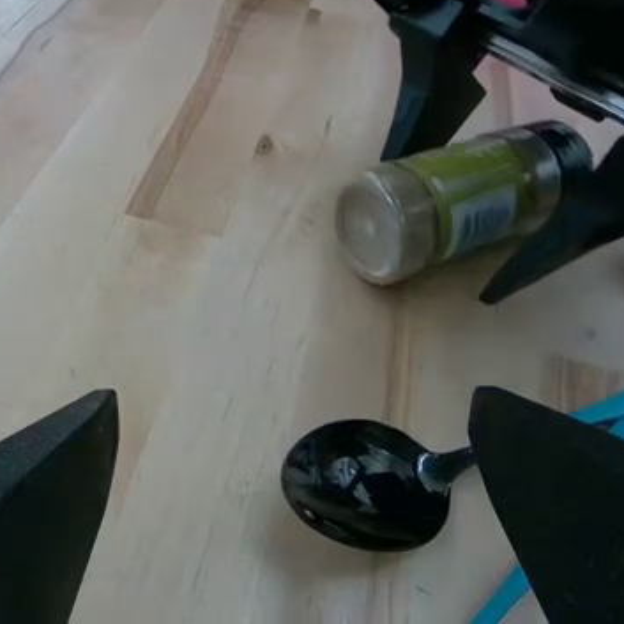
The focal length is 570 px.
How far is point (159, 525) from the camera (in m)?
0.169
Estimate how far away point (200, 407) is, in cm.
19.4
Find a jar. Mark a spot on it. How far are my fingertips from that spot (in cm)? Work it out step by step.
Where the fingertips would meet: pixel (296, 411), depth ~ 11.0 cm
Jar: pixel (449, 227), depth ~ 20.8 cm
Ahead = object depth - fingertip depth = 20.8 - 11.0 = 9.8 cm
Right of the fingertips ~ 6.5 cm
Down from the fingertips ~ -5.0 cm
Total distance = sqrt(ahead**2 + right**2 + down**2) = sqrt(9.8**2 + 6.5**2 + (-5.0)**2) = 12.8 cm
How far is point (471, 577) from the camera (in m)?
0.169
